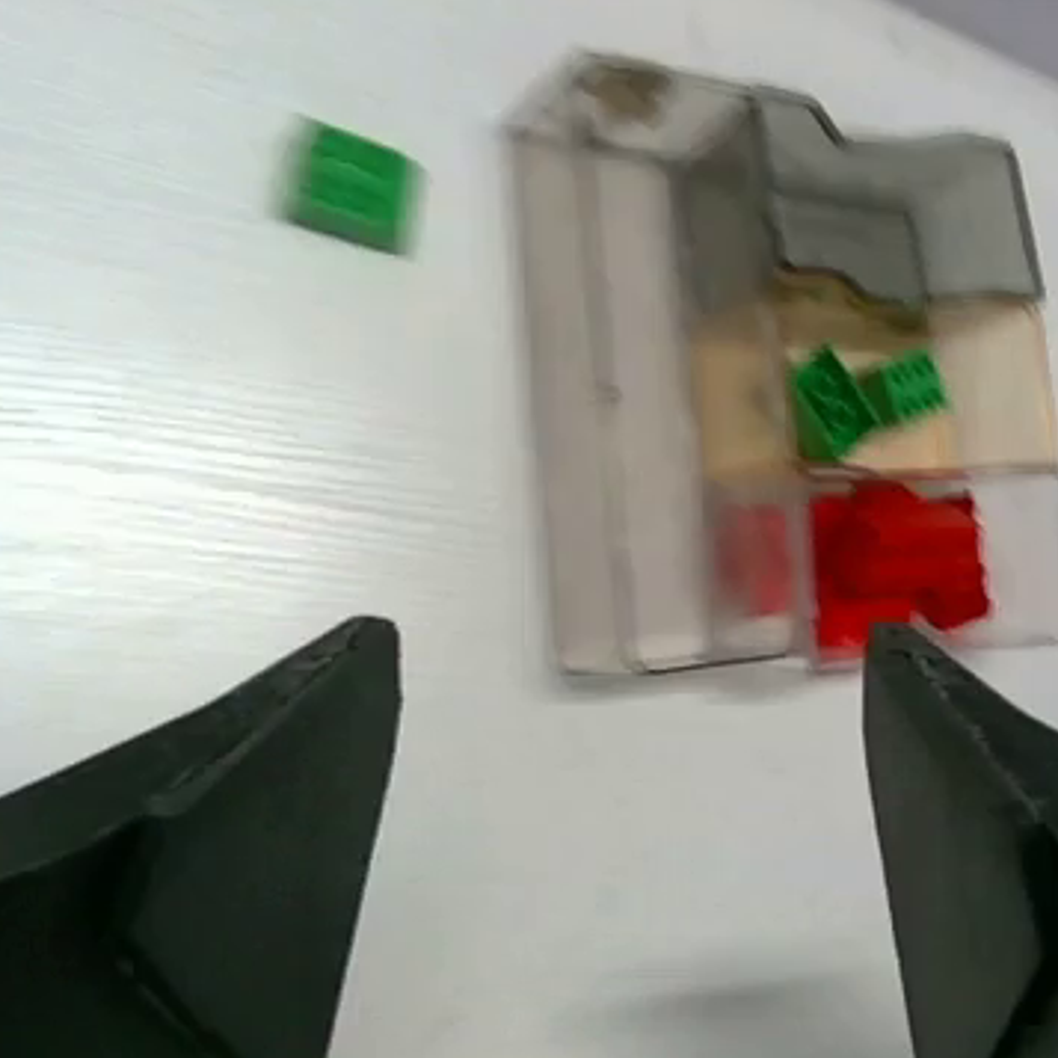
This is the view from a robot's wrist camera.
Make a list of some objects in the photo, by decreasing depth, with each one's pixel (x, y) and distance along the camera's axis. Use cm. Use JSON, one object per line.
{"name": "green block", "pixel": [908, 386], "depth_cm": 54.8}
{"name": "green block", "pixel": [831, 410], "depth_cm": 51.8}
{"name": "red object", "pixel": [881, 552], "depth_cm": 49.5}
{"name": "red object", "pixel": [754, 561], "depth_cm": 47.4}
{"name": "green block", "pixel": [342, 185], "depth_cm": 41.0}

